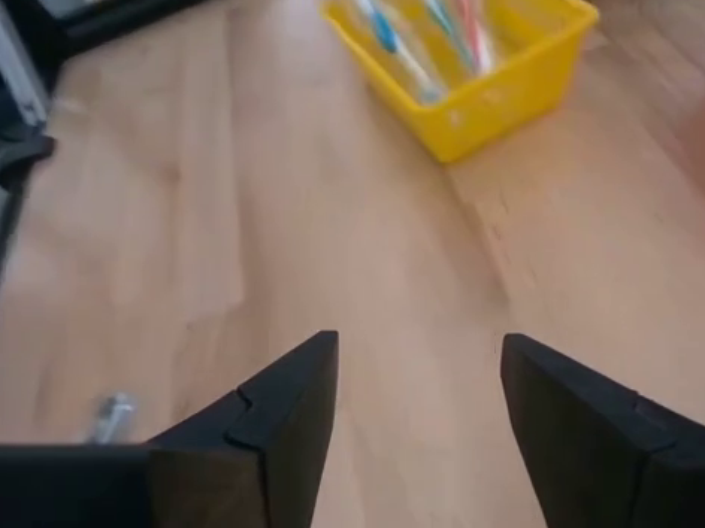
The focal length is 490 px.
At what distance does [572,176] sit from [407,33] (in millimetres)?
143

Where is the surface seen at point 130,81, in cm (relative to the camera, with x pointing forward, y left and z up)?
(49.3, 21.8, 18.1)

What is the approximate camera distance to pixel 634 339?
0.680ft

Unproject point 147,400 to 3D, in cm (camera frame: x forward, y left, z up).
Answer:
(27.6, 11.3, -7.6)

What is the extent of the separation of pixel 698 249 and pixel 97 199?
409 mm

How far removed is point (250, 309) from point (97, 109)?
1.051 ft

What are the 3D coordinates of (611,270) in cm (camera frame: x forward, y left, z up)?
(22.7, -12.6, -0.3)

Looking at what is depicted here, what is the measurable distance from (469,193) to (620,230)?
0.275 ft

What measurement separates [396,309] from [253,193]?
0.14 m

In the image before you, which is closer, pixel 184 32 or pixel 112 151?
pixel 112 151

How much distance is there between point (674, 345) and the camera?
0.20 metres

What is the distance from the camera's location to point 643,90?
28.2 centimetres

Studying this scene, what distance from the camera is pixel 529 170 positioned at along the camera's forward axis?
0.904 feet

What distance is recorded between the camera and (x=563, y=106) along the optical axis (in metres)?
0.29

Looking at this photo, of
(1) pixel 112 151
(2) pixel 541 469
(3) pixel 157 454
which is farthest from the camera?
(1) pixel 112 151

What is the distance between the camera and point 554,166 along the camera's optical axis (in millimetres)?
272

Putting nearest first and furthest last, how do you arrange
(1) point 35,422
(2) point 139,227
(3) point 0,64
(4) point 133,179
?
(1) point 35,422 → (2) point 139,227 → (4) point 133,179 → (3) point 0,64

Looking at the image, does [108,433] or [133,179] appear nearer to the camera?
[108,433]

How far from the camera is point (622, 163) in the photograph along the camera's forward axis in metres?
0.26

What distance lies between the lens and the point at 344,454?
0.22 m

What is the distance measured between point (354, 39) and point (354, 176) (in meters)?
0.10

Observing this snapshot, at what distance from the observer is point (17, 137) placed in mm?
504

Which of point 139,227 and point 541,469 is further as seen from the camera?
point 139,227
